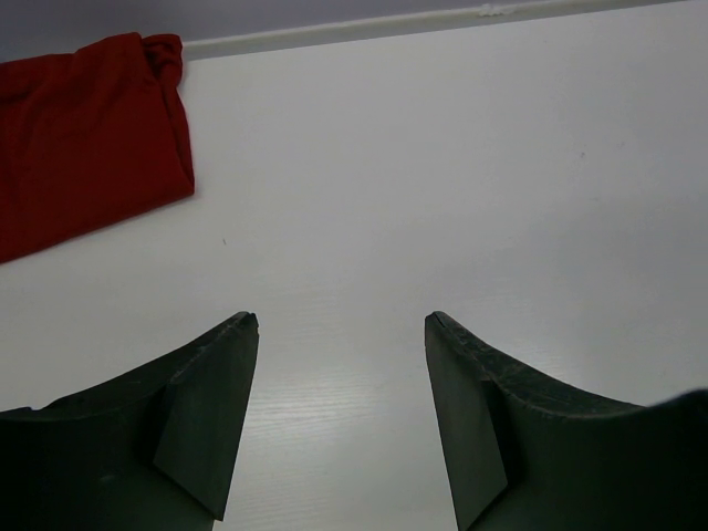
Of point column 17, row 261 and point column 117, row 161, point column 17, row 261 is lower.
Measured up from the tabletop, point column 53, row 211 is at 2cm.
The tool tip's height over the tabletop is 22cm.
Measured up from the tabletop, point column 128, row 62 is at 5cm.
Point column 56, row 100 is 4cm above the tabletop.
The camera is 37cm above the tabletop.
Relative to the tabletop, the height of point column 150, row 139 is 3cm.
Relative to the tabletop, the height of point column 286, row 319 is 0cm.
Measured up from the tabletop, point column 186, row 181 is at 2cm.
